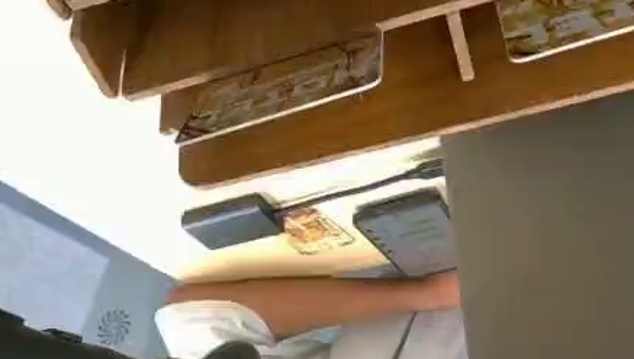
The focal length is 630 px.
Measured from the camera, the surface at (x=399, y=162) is 46.2 centimeters away.
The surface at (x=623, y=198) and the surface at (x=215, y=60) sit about 23.3 centimeters from each other.
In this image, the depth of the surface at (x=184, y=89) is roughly 20.7 centimeters.
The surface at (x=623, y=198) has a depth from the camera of 31.8 centimeters.
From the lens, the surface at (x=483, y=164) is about 36.9 centimeters away.
